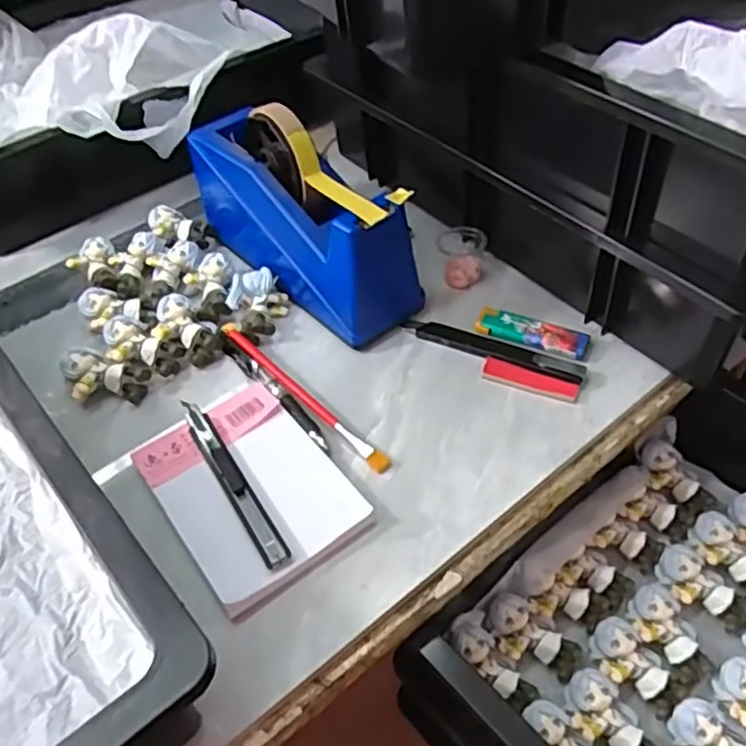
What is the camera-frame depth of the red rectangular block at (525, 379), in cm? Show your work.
Opposite edges: (483, 366), (578, 395)
Actual size across the line of sight ≈ 6.7 cm
Size in pixels = sqrt((578 - 483)^2 + (395 - 366)^2) = 99 px
Focal length ≈ 690 px
Distance = focal length * actual size / size in pixels = 690 * 6.7 / 99 = 46.7 cm
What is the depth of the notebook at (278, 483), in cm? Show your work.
Opposite edges: (210, 407), (311, 567)
Actual size across the line of sight ≈ 11.4 cm
Size in pixels = sqrt((311 - 210)^2 + (567 - 407)^2) = 189 px
Distance = focal length * actual size / size in pixels = 690 * 11.4 / 189 = 41.6 cm
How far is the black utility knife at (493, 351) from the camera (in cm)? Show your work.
Opposite edges: (415, 326), (585, 375)
Actual size across the line of sight ≈ 12.3 cm
Size in pixels = sqrt((585 - 415)^2 + (375 - 326)^2) = 177 px
Distance = focal length * actual size / size in pixels = 690 * 12.3 / 177 = 47.9 cm
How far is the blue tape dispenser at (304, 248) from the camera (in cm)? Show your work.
Opposite edges: (197, 128), (423, 308)
Actual size across the line of sight ≈ 21.5 cm
Size in pixels = sqrt((423 - 197)^2 + (308 - 128)^2) = 289 px
Distance = focal length * actual size / size in pixels = 690 * 21.5 / 289 = 51.3 cm
